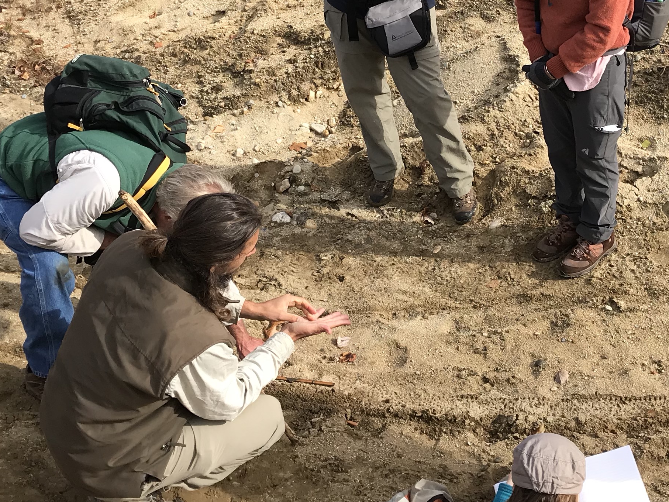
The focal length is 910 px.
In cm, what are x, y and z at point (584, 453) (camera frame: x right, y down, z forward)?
(103, 82, 376)

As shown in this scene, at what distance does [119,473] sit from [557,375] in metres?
2.04

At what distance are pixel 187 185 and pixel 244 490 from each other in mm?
1396

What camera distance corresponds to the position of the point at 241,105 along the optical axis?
641cm

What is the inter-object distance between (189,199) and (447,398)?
176cm

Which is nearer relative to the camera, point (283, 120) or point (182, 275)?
point (182, 275)

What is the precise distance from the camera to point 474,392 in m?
4.34

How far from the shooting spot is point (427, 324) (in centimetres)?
477

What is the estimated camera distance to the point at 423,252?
524 cm

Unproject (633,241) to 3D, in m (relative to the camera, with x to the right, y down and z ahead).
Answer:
(1.66, -0.05, 4.95)

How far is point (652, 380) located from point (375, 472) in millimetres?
1366

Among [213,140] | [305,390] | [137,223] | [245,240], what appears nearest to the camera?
[245,240]

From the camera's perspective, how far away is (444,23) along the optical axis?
647 cm

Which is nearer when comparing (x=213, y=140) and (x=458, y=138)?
(x=458, y=138)

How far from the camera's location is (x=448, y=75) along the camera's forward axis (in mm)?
6176

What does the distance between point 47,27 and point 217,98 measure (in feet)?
5.88

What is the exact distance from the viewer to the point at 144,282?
3021 mm

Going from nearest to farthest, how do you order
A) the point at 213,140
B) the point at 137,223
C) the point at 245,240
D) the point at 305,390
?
the point at 245,240 → the point at 137,223 → the point at 305,390 → the point at 213,140

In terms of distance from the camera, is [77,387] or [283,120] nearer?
[77,387]

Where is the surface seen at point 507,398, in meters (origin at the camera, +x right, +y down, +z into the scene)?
(0.81, 0.68, 4.28)

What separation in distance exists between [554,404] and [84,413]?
6.83ft

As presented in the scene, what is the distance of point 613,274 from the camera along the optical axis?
4808mm

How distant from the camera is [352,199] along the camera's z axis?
18.5 ft
